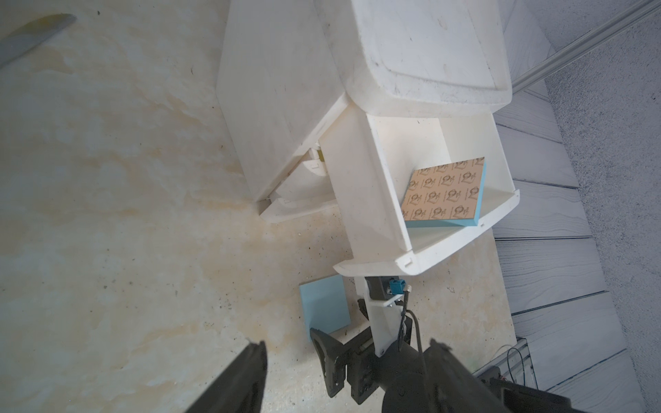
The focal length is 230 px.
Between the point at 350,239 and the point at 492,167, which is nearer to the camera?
the point at 350,239

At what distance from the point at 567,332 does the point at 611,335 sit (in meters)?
0.08

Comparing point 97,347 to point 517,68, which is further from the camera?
point 517,68

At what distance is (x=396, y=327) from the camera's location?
0.26 m

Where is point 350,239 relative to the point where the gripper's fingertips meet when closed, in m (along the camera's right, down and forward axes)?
(0.011, -0.033, 0.117)

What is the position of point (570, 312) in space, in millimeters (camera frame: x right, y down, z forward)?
(631, 236, 626)

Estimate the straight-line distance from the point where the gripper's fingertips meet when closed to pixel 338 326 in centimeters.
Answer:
28.8

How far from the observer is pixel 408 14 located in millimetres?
193

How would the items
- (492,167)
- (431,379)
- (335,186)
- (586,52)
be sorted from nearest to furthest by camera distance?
(431,379) → (335,186) → (492,167) → (586,52)

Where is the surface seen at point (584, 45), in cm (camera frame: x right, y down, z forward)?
(63.7, -42.5, 60.1)

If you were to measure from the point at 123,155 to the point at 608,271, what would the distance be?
0.99 meters

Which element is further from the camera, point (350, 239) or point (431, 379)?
point (350, 239)

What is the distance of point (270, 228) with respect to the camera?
33.7 cm

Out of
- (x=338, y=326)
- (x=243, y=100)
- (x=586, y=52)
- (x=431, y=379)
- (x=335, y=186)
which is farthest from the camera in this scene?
(x=586, y=52)

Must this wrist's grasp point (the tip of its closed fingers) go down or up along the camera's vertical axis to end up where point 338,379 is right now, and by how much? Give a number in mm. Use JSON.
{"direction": "down", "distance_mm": 118}

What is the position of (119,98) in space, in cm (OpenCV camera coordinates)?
(-25.6, -13.1, 27.0)

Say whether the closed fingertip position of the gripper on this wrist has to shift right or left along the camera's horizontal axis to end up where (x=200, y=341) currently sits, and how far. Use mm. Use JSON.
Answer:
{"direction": "left", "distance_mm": 157}

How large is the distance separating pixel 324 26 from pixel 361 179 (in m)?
0.10

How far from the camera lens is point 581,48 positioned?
0.61m

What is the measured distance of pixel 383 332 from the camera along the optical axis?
10.24 inches

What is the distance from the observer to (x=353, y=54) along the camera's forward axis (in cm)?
13.7

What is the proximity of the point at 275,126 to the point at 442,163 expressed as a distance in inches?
9.39

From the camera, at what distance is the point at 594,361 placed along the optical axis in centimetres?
58.8

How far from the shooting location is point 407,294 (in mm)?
254

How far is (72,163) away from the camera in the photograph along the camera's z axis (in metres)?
0.24

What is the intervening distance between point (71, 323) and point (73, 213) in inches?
3.83

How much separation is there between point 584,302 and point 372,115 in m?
0.81
